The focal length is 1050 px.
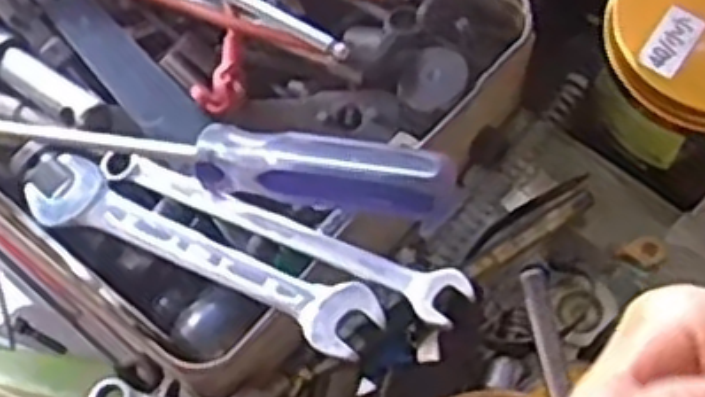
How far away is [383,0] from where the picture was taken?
1.432ft

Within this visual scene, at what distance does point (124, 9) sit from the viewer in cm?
45.1

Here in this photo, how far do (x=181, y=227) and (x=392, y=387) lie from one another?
0.101 m

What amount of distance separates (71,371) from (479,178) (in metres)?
0.183

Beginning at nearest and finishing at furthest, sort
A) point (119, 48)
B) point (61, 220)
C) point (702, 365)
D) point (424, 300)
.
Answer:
point (702, 365) < point (424, 300) < point (61, 220) < point (119, 48)

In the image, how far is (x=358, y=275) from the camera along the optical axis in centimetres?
36.5

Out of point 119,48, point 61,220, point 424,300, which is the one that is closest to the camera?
point 424,300

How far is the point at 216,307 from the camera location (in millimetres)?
385

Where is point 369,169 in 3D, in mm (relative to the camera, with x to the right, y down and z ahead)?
(6, -10, 355)

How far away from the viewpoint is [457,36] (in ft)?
1.408

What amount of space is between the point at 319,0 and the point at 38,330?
0.179 meters

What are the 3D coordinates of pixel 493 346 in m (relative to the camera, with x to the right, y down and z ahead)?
(0.054, 0.057, 0.405)

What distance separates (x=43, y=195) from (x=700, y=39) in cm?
25.7

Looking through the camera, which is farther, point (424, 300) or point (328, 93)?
point (328, 93)

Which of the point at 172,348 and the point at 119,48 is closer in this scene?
the point at 172,348

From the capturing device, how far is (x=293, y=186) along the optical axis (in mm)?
371

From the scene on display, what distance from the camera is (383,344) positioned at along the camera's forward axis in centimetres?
40.9

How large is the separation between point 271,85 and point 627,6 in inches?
5.76

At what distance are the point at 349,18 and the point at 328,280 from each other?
129 mm

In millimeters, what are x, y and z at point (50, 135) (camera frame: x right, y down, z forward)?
(-116, -24, 407)

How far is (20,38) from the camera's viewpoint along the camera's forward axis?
1.438 feet

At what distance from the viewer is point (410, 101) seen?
414 millimetres

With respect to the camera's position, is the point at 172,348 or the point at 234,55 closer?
the point at 172,348
